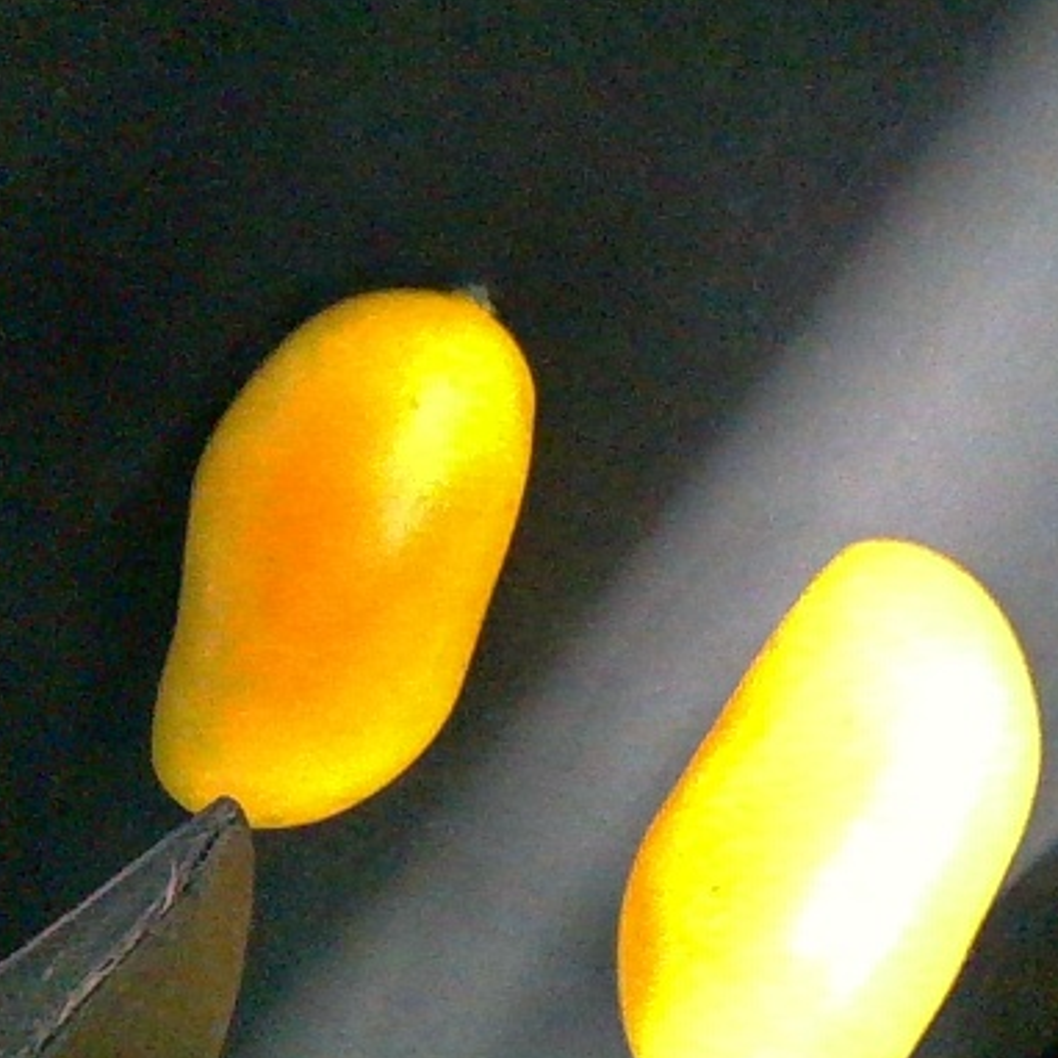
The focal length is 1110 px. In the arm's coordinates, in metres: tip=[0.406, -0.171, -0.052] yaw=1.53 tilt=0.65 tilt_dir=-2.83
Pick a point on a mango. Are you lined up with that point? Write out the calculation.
Mango: pixel (829, 851)
Where the gripper would land if lowered straight down: (787, 775)
Error right in the image ≈ 0.007 m
Error up in the image ≈ -0.012 m
Image right, in the arm's axes = (cos(yaw), sin(yaw)) = (cos(1.53), sin(1.53)) = (0.041, 0.999)
Image up, in the arm's axes = (-sin(yaw), cos(yaw)) = (-0.999, 0.041)
Move = error right × image right + error up × image up = 0.007 × (0.041, 0.999) + (-0.012) × (-0.999, 0.041) = (0.012, 0.007) m
Target = tip + move = (0.406, -0.171) + (0.012, 0.007) = (0.418, -0.164) m
Length of the move = √(0.012² + 0.007²) = 0.014 m
Lined up (within 0.02 m)? 0.014 < 0.02, so yes
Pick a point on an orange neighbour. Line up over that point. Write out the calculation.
Orange neighbour: pixel (350, 560)
Where the gripper would land if lowered straight down: (787, 775)
Error right in the image ≈ -0.080 m
Error up in the image ≈ 0.038 m
Image right, in the arm's axes = (cos(yaw), sin(yaw)) = (cos(1.53), sin(1.53)) = (0.041, 0.999)
Image up, in the arm's axes = (-sin(yaw), cos(yaw)) = (-0.999, 0.041)
Move = error right × image right + error up × image up = -0.080 × (0.041, 0.999) + 0.038 × (-0.999, 0.041) = (-0.041, -0.078) m
Target = tip + move = (0.406, -0.171) + (-0.041, -0.078) = (0.365, -0.249) m
Length of the move = √((-0.041)² + (-0.078)²) = 0.088 m
Lined up before the move (within 0.02 m)? 0.088 ≥ 0.02, so no
